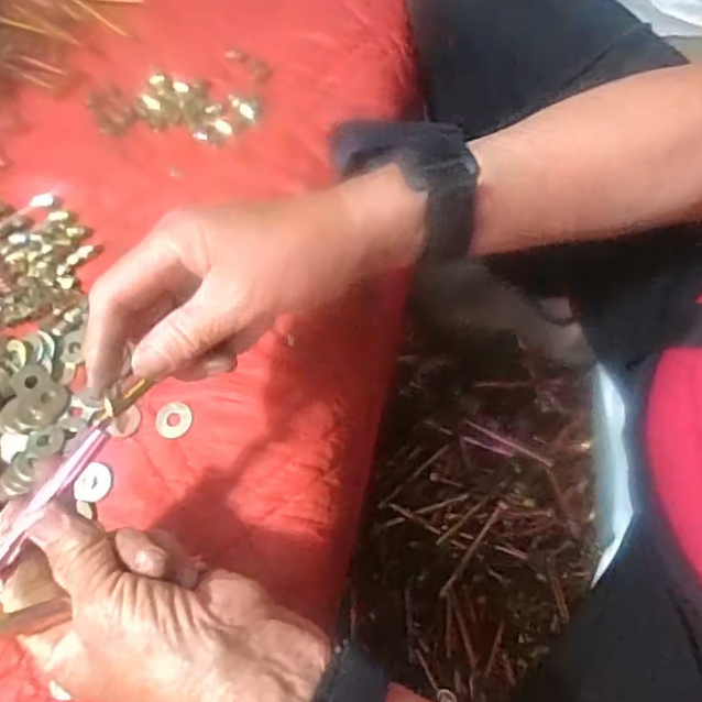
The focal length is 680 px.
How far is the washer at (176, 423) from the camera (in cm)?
39.5
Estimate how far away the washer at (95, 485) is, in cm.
38.5
